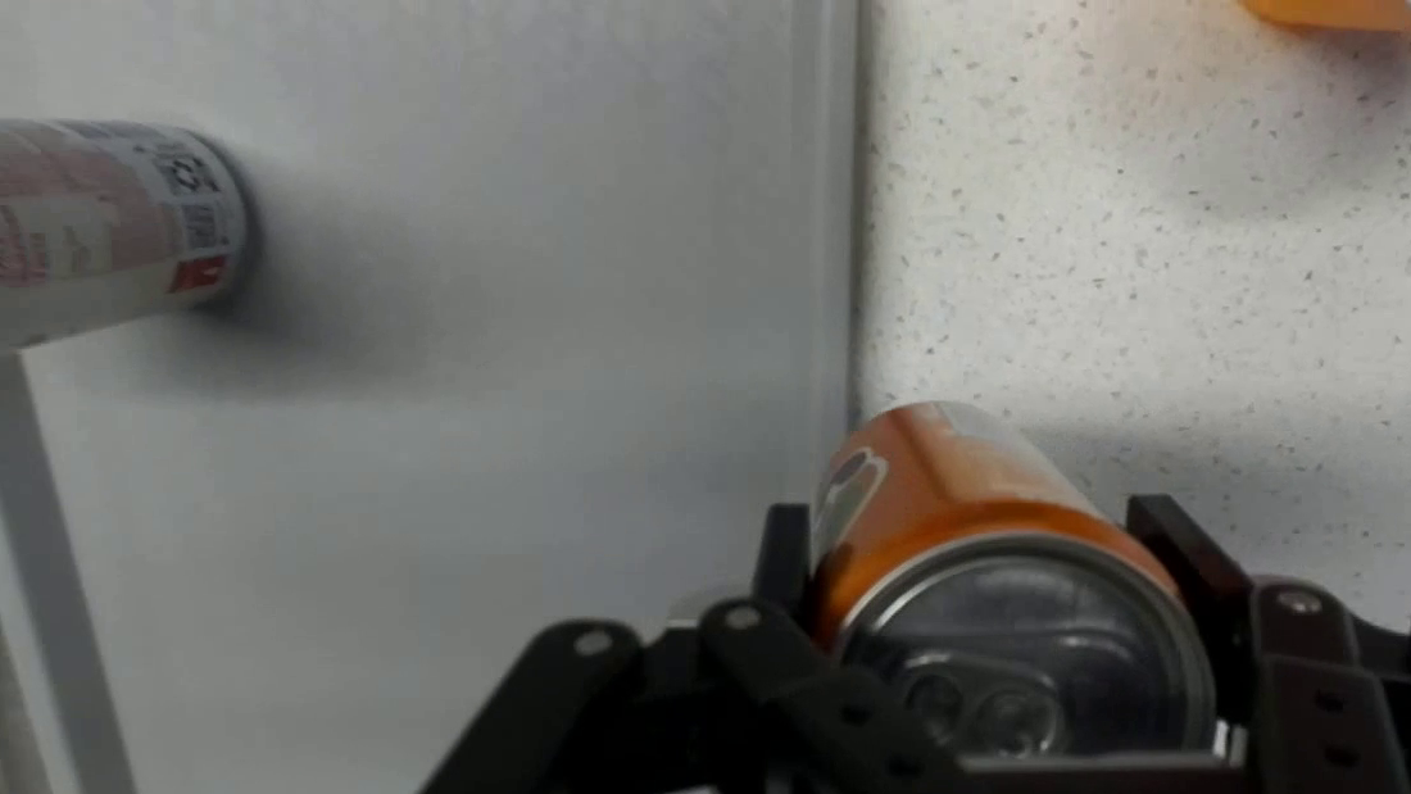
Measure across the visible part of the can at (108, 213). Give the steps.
Physical span ~ 5.3 cm
Opposite edges: (108, 122), (108, 325)
Span in the image = 325 - 122 = 203 px
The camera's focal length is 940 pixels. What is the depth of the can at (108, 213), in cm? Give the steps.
Depth = focal length * physical span / span in the image = 940 * 5.3 / 203 = 24.5 cm
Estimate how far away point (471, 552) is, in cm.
34.0
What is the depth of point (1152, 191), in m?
0.289
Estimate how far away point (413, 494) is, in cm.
33.4
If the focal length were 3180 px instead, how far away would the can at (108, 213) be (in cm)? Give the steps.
Depth = focal length * physical span / span in the image = 3180 * 5.3 / 203 = 83.0 cm
